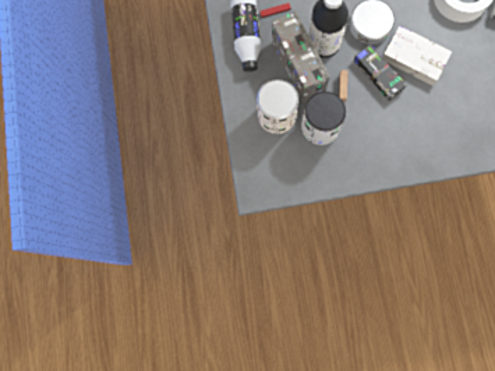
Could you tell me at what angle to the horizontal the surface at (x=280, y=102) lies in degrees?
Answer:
0
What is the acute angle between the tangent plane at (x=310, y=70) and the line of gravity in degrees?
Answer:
90
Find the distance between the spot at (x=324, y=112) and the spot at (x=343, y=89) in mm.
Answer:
116
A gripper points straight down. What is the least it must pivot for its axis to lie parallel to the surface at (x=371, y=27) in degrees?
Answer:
90
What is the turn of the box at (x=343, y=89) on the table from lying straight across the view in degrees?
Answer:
86
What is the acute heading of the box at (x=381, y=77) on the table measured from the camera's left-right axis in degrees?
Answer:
52
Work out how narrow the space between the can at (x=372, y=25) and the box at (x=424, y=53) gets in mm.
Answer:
11
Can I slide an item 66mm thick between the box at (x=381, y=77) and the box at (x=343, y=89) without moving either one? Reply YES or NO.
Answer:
NO
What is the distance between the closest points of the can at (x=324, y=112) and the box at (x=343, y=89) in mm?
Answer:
24
